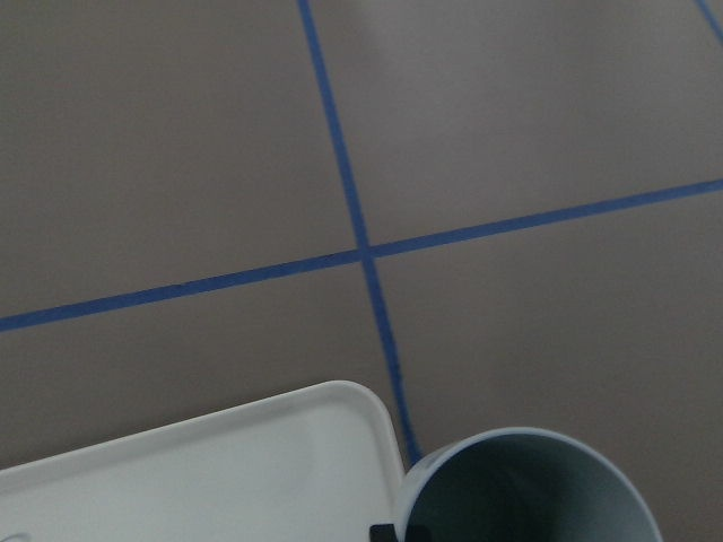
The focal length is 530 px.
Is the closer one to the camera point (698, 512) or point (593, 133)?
point (698, 512)

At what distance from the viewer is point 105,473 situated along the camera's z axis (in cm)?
31.6

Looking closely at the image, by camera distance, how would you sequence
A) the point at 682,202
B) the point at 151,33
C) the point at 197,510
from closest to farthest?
the point at 197,510, the point at 682,202, the point at 151,33

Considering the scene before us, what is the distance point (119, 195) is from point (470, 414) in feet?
0.97

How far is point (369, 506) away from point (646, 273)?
0.865ft

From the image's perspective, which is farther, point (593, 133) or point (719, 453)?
point (593, 133)

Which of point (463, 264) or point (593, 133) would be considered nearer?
point (463, 264)

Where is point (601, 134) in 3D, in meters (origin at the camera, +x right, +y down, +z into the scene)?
(0.201, -0.117, 0.440)

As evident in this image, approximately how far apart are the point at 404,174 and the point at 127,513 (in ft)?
0.98

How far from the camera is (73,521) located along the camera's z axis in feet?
1.00

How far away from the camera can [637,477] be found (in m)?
0.34

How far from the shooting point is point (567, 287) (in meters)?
0.39

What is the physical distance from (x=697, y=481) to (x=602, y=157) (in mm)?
250

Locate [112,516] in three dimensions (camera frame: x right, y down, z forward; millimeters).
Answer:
(-147, 143, 308)

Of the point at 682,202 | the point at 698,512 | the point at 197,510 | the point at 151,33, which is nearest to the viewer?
the point at 197,510

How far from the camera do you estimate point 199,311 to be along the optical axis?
0.36 meters

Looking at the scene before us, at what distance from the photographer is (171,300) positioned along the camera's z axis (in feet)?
1.19

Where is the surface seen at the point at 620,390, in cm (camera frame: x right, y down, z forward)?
(17.7, 8.0, 36.0)

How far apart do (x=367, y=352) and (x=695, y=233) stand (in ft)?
0.91

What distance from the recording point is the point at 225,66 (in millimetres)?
440

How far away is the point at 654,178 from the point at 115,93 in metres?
0.44

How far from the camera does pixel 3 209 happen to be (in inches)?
14.89

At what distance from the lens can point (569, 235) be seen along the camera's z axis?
0.40 m
